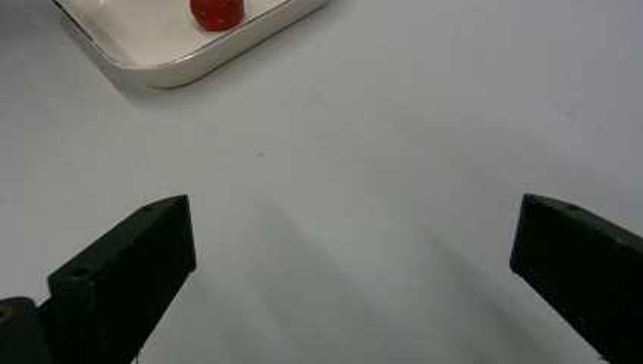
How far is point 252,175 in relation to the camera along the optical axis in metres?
0.14

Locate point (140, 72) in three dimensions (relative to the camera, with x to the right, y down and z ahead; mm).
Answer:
(-84, -51, 153)

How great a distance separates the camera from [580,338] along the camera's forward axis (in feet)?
0.33

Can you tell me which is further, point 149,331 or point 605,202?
point 605,202

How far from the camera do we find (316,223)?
4.98 inches

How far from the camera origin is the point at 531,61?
0.561ft

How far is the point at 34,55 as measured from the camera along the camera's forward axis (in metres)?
0.19

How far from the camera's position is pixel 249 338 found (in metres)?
0.11

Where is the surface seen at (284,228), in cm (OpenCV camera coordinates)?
(-1.4, 1.8, 12.6)

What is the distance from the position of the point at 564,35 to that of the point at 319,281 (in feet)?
0.62

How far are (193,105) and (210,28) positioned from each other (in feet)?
0.18

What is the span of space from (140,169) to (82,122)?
0.05m

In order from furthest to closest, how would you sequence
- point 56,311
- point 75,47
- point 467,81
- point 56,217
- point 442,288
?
point 75,47, point 467,81, point 56,217, point 442,288, point 56,311

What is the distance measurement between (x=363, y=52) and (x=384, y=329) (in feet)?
0.46

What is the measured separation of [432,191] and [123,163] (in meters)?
0.13

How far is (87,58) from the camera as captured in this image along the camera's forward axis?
0.19m

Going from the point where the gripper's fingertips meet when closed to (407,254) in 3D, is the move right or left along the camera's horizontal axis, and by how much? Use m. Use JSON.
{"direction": "right", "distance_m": 0.022}

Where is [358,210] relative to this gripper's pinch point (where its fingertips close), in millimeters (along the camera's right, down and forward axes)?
(6, 5, 17)

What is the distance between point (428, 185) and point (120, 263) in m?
0.11

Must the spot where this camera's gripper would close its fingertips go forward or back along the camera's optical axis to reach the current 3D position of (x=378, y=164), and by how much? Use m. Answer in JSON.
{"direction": "forward", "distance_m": 0.028}

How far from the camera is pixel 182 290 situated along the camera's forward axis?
0.377ft

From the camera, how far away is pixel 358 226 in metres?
0.12

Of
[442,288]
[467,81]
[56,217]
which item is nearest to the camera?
[442,288]

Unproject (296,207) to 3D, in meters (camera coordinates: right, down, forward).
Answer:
(-0.010, 0.010, 0.131)

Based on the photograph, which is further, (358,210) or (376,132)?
(376,132)

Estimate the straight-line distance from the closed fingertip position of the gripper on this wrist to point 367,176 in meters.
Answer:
0.03

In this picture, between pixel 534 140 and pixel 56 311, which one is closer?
pixel 56 311
